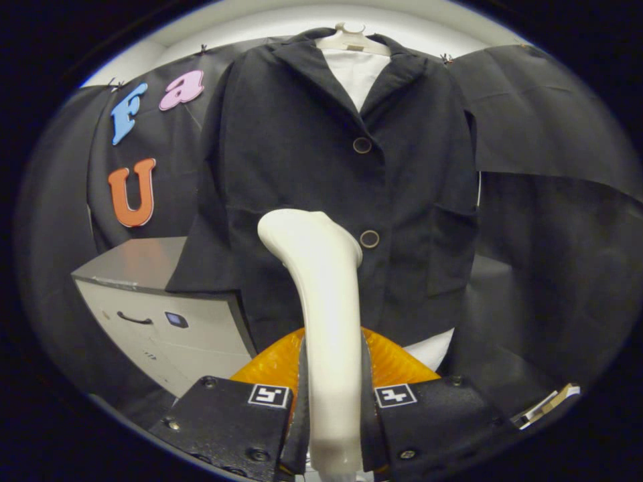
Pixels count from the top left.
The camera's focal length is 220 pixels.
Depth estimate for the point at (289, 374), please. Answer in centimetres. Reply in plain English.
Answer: The point at (289, 374) has a depth from the camera of 8.2 centimetres.
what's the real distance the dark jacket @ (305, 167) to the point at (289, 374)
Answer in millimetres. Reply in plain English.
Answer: The straight-line distance between the dark jacket @ (305, 167) and the point at (289, 374) is 224 millimetres.
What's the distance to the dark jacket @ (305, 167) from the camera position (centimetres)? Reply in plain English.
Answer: The range from the camera to the dark jacket @ (305, 167) is 23.2 centimetres.
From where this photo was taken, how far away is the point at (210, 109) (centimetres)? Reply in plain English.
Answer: The distance between the lens and the point at (210, 109) is 24.1 centimetres.
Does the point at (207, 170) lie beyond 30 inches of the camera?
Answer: No
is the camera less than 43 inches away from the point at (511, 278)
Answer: Yes
